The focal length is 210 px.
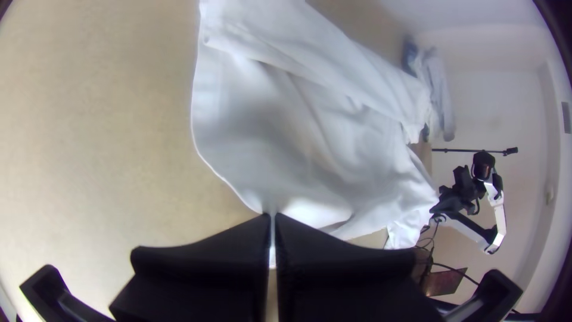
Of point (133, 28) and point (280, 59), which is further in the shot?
point (280, 59)

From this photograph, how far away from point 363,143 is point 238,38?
230 millimetres

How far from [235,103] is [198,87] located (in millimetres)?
37

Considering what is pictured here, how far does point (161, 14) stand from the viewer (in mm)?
129

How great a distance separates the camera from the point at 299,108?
222 millimetres

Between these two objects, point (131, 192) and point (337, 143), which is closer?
point (131, 192)

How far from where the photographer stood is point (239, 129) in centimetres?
18.2

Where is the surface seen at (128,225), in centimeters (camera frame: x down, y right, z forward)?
(4.7, -11.2, 12.8)

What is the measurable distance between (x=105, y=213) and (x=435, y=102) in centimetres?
78.1

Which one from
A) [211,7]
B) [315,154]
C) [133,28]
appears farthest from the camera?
[315,154]

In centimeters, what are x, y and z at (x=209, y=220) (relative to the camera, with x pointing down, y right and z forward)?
(4.8, -5.4, 16.9)

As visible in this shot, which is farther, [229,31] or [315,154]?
[315,154]

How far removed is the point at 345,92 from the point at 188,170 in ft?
0.735

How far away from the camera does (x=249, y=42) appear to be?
0.178 m

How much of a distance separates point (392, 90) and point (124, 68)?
0.402 metres

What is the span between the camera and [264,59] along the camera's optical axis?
0.190m

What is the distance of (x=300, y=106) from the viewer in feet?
0.730

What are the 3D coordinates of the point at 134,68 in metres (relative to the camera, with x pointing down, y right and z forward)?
(-0.078, -0.110, 0.125)

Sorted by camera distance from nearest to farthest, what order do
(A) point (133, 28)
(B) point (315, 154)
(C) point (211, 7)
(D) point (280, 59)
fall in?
(A) point (133, 28) < (C) point (211, 7) < (D) point (280, 59) < (B) point (315, 154)

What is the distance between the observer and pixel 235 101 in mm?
180

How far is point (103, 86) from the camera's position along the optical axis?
111 mm

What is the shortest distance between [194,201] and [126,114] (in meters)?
0.091

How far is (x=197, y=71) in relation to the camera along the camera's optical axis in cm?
15.7
